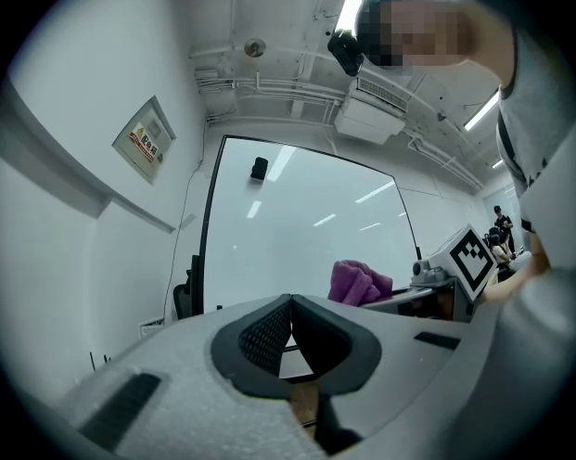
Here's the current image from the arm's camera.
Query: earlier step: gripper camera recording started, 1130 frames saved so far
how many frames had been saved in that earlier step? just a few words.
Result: 1130 frames
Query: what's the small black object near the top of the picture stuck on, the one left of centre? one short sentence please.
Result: the small black object is on the whiteboard.
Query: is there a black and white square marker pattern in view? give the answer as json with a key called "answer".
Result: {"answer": "yes"}
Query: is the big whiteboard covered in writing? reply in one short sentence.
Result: no, the whiteboard has no writing on it.
Query: I'd like the distance from the camera to the surface at (x=174, y=209).
Result: 112.1cm
Query: Does the cloth at (x=360, y=281) fall at a range of less than 10cm from the camera? True or false?
Result: false
